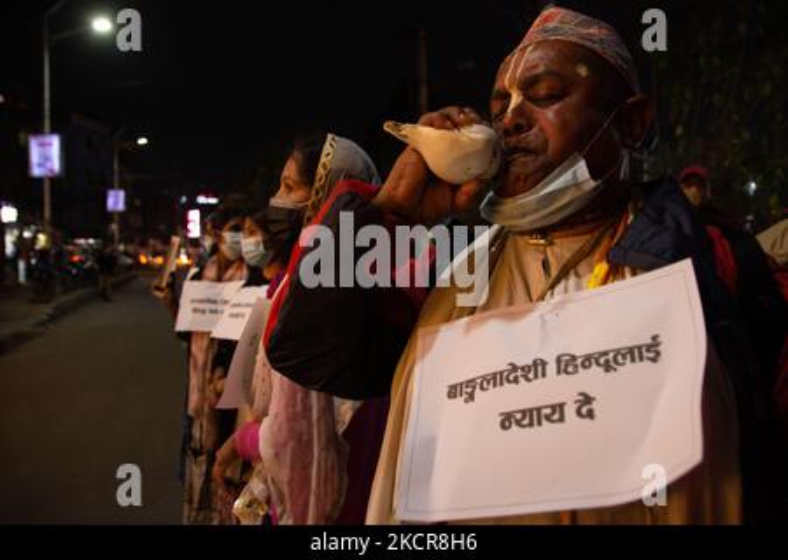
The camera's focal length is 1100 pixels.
Checking: how far is the conch shell at pixel (454, 149) from my camera right now, in cm? Round it.
Maybe 144 cm.
The white placard at pixel (557, 401): how long, in cm? Round it.
Somewhere around 41 cm.
The red patterned cap — depth, in cm? Round it.
It's about 156 cm away.
Please check if the conch shell at pixel (454, 149)'s width goes beyond 10 cm. (yes/no)
no
Checking: how far is the white placard at pixel (557, 401) from my camera right now, in cm? Round it.
135 cm, roughly.
What's the straight distance from the white placard at pixel (557, 401) over to the conch shell at pixel (454, 149), in cm? Round it.
Roughly 35 cm.
